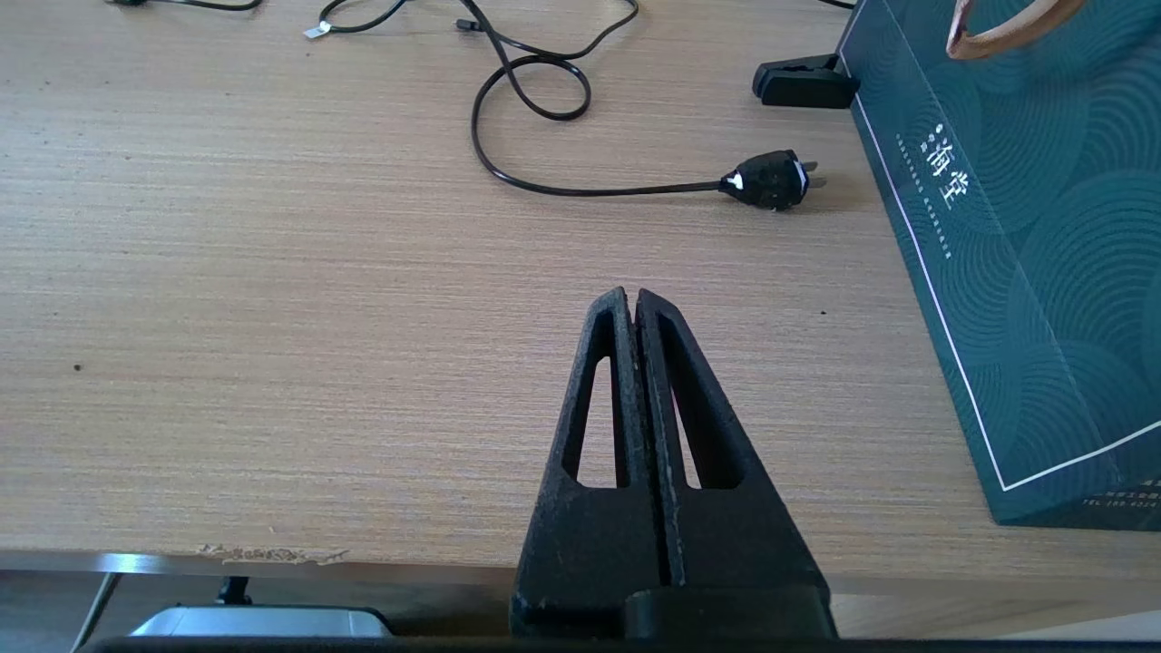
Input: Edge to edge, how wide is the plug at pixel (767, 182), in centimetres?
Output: Something like 3.4 cm.
